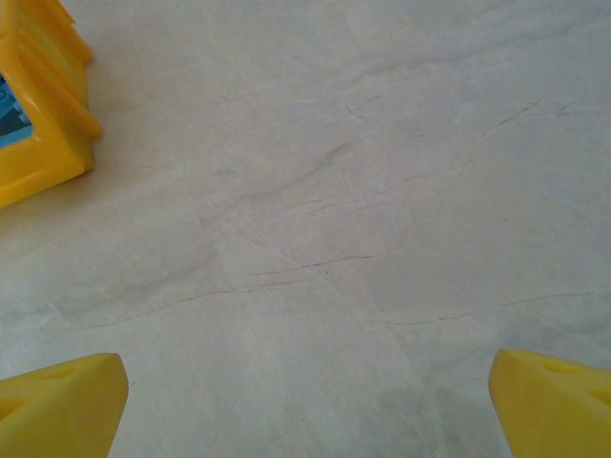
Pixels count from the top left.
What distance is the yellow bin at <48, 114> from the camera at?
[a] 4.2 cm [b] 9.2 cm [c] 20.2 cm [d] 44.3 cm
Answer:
c
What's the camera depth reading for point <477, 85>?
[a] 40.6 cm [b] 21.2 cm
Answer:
b
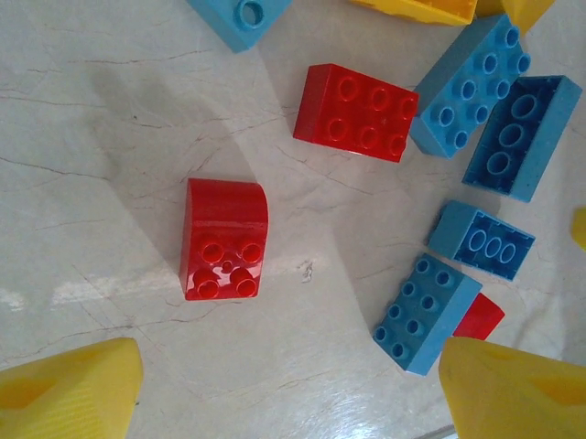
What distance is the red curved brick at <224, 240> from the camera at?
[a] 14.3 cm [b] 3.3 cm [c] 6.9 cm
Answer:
a
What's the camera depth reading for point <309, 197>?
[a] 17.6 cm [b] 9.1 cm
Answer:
a
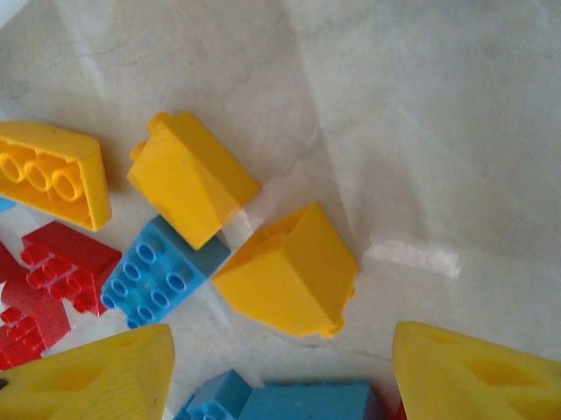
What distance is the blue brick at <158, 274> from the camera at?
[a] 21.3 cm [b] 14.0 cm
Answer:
b
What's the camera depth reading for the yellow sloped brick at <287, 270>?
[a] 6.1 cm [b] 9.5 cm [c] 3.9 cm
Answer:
b
